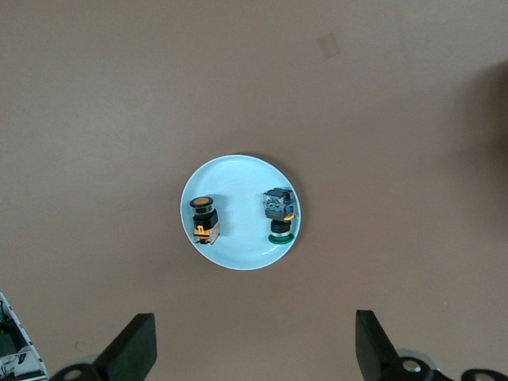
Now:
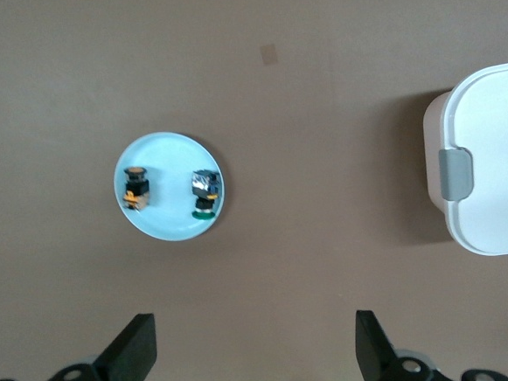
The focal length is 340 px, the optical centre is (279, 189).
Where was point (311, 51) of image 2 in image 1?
[378, 32]
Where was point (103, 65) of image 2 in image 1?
[149, 95]
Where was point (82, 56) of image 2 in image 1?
[126, 89]
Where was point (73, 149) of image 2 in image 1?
[133, 189]
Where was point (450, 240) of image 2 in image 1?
out of view
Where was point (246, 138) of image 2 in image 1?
[315, 146]
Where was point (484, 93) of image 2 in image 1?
out of view
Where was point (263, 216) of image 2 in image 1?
[347, 228]
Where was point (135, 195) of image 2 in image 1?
[205, 228]
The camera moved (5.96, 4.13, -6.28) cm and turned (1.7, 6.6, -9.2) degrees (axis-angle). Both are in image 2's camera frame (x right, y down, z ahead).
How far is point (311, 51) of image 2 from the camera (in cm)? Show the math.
In image 1: (378, 32)
Lens distortion: small
Without the rotation = (378, 32) rotated by (-1.7, -6.6, 9.2) degrees = (358, 62)
Parallax in x = 358 - 311 = 47 px
Pixels from centre = 358 - 279 = 79 px
Depth = (focal length · move right - pixels from centre · move ahead) / parallax = (340 · 5.96 - 79 · (-6.28)) / 47 = (2026.4 - (-496.12)) / 47 = 2522.52 / 47 = 53.7 cm
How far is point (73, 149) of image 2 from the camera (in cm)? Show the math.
In image 1: (133, 189)
Lens distortion: small
Without the rotation = (133, 189) rotated by (-1.7, -6.6, 9.2) degrees = (85, 171)
Parallax in y = 171 - 149 = 22 px
Pixels from centre = 171 - 189 = -18 px
Depth = (focal length · move down - pixels from centre · move ahead) / parallax = (340 · 4.13 - (-18) · (-6.28)) / 22 = (1404.2 - 113.04) / 22 = 1291.16 / 22 = 58.7 cm
